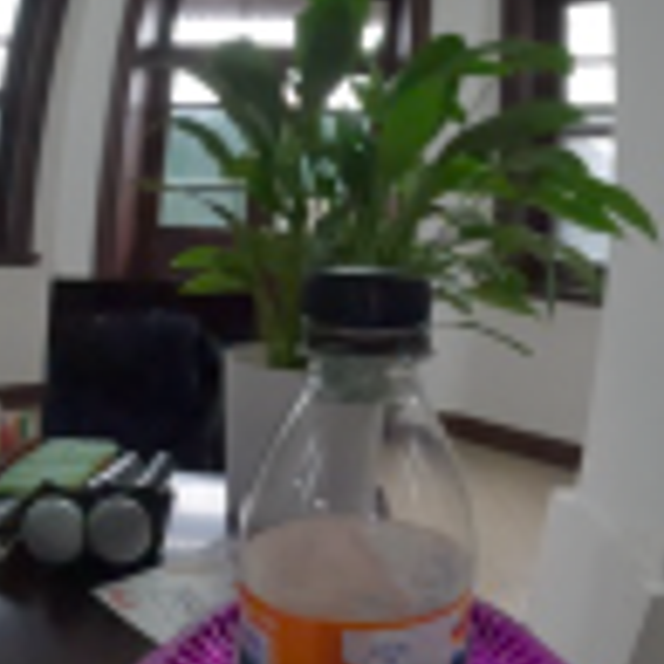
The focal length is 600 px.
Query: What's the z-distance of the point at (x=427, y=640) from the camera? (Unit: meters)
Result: The point at (x=427, y=640) sits about 0.096 m away.
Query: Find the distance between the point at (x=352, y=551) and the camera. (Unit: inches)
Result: I'd say 3.8 in.
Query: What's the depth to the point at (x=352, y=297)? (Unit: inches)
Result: 4.0 in, roughly.
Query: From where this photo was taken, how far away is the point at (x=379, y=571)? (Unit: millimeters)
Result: Looks like 95 mm.
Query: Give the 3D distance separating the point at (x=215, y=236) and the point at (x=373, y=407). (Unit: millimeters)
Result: I get 4251 mm.
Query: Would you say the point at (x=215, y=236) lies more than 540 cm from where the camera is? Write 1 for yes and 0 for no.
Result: 0
